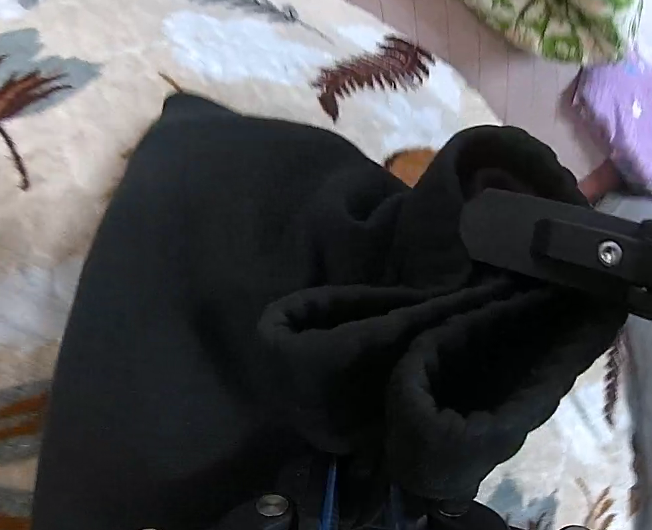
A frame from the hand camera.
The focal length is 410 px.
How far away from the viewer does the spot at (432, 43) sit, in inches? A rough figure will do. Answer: The spot at (432, 43) sits about 16 inches away.
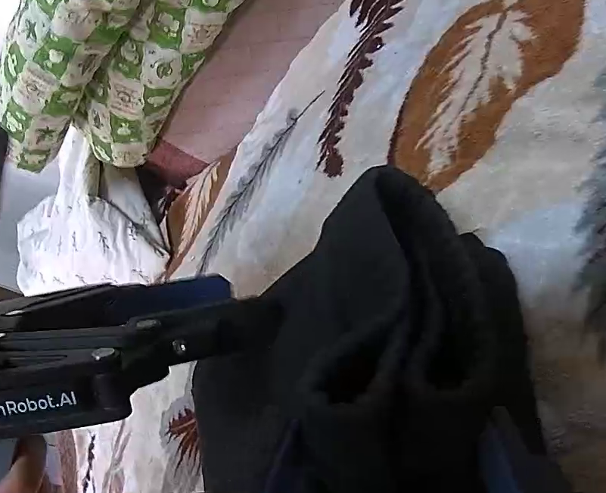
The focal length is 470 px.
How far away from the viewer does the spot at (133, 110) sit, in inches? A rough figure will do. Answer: The spot at (133, 110) sits about 18 inches away.
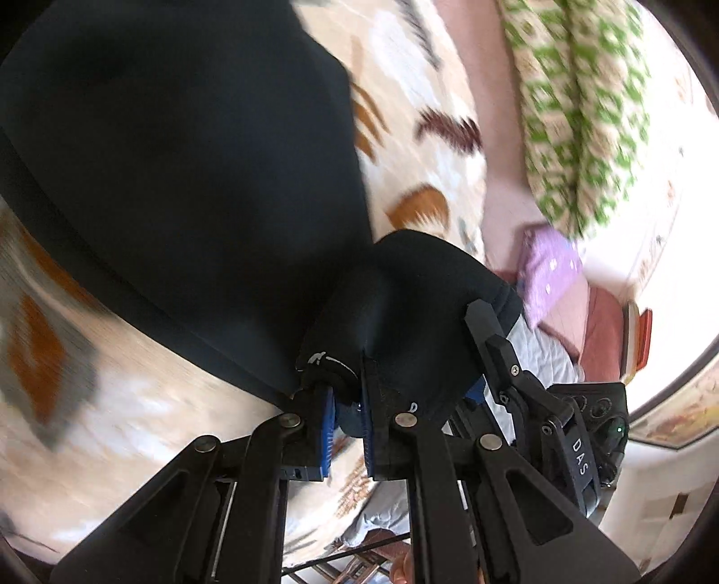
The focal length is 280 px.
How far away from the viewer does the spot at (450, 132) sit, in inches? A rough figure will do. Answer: The spot at (450, 132) sits about 11 inches away.
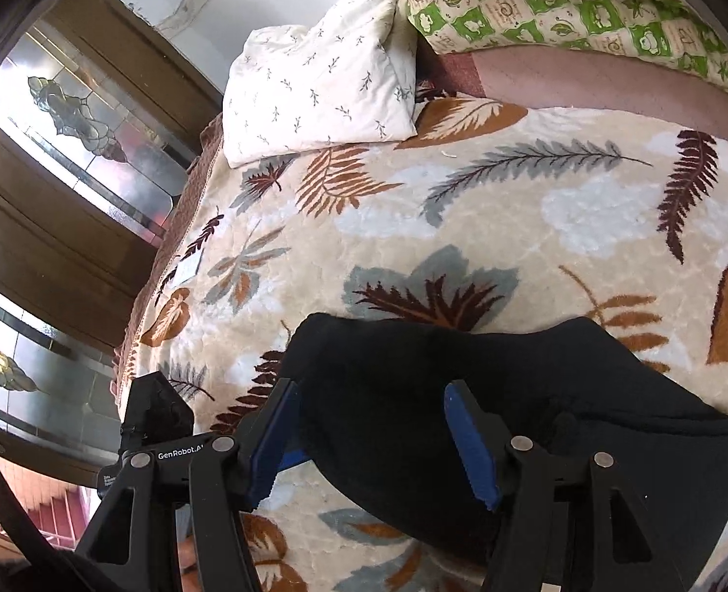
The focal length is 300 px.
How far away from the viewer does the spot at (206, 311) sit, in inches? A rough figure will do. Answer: The spot at (206, 311) sits about 15 inches away.
